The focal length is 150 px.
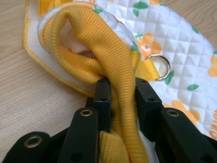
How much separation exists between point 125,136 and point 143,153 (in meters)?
0.01

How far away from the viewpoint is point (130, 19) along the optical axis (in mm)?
141

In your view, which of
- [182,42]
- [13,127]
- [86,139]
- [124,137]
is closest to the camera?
[86,139]

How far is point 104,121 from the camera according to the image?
7.3 centimetres

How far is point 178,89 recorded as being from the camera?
0.12 m

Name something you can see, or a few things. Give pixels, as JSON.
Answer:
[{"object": "small metal ring", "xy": [159, 67]}]

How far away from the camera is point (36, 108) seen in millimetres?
117

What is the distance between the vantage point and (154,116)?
7.3cm

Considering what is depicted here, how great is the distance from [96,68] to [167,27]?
0.277 ft

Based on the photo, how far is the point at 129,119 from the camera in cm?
7.8

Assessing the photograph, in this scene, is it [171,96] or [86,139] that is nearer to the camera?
[86,139]

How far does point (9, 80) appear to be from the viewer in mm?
124

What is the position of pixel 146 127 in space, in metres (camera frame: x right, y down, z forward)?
(0.019, 0.023, 0.074)

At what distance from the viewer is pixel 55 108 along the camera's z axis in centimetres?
11.9

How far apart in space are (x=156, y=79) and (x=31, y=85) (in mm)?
106

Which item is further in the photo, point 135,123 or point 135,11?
point 135,11

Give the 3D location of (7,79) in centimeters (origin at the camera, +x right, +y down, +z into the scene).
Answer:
(-8.7, -0.2, 12.4)

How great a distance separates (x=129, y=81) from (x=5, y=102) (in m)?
0.10
